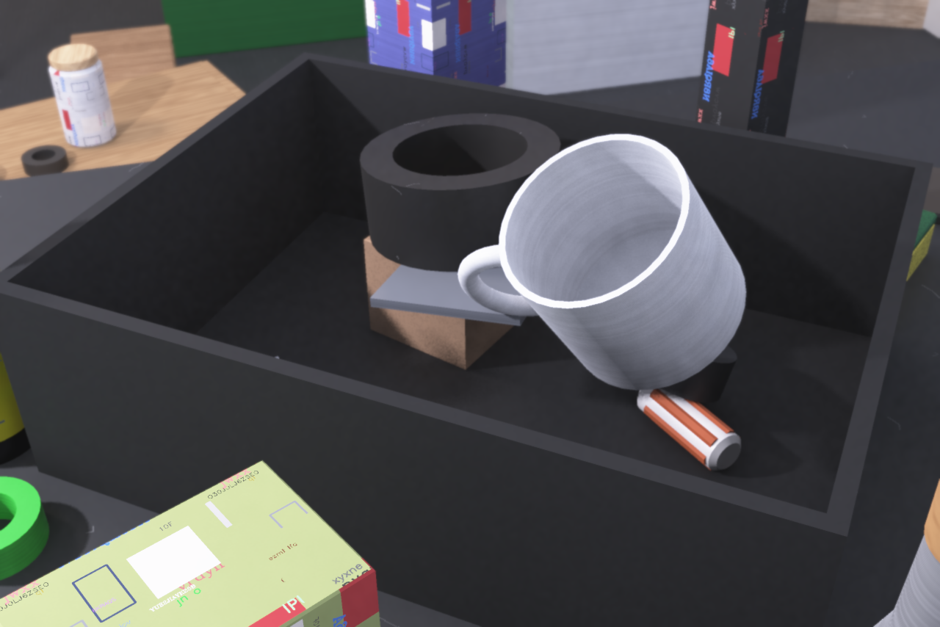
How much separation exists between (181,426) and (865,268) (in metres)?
0.400

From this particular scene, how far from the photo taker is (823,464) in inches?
23.70

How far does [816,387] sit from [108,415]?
0.389 metres

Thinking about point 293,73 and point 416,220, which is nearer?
point 416,220

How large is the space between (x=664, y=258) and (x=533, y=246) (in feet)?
0.287

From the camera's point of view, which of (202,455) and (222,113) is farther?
(222,113)

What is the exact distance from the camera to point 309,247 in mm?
779

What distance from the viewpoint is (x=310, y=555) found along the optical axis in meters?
0.346

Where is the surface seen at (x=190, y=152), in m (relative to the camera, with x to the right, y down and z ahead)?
(-0.160, -0.093, 0.652)

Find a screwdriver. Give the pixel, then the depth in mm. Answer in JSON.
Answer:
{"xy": [692, 427], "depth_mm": 595}

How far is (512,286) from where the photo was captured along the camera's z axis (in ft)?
1.942

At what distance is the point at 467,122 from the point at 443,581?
0.281 metres

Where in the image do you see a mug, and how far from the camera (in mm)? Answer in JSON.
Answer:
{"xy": [605, 245], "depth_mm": 570}

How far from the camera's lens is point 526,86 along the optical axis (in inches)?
109.73

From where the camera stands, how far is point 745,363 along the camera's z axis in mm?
672

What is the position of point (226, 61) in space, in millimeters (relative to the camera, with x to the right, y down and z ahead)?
(-645, -668, 3009)

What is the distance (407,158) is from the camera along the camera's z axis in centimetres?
66.1

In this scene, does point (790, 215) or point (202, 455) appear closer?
point (202, 455)

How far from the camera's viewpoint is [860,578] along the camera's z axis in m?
0.543
